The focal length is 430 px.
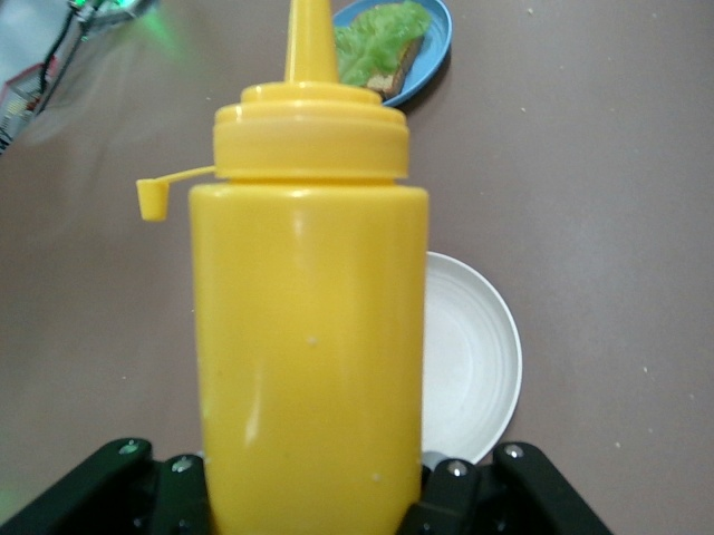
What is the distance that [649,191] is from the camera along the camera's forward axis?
14.25 inches

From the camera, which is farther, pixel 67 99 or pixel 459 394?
pixel 67 99

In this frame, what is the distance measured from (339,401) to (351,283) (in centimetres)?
2.2

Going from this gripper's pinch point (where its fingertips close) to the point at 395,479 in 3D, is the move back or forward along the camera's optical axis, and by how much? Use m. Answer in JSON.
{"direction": "back", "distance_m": 0.076}

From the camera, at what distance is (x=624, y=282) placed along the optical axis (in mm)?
343

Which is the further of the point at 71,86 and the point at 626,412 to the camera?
the point at 71,86

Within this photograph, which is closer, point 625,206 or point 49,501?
point 49,501

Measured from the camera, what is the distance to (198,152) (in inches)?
23.63

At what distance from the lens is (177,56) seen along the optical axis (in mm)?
709

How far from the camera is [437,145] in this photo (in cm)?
45.7

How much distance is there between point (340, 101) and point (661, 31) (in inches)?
19.07

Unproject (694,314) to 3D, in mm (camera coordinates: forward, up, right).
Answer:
(318, -34, 249)

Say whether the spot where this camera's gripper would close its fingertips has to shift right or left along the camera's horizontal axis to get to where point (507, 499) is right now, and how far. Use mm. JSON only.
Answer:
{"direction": "right", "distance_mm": 44}

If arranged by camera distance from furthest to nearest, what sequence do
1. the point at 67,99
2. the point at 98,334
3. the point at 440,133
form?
the point at 67,99, the point at 98,334, the point at 440,133

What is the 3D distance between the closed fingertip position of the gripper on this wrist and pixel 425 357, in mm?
220

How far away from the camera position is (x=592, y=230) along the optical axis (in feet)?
1.203

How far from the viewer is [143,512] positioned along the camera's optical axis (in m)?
0.095

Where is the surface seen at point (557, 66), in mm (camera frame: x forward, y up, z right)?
(440, 209, 203)

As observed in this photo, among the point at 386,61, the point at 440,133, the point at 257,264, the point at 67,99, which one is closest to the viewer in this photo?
the point at 257,264

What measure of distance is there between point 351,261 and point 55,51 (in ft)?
3.583

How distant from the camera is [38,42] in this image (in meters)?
0.844

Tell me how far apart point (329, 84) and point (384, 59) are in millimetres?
462

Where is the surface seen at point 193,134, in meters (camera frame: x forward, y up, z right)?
(0.617, 0.194, -0.239)

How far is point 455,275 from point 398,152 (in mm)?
302

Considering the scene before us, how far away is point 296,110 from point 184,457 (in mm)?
86

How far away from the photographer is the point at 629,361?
12.66 inches

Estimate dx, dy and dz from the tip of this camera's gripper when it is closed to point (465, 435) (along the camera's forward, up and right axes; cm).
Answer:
(16.8, -6.8, 9.3)
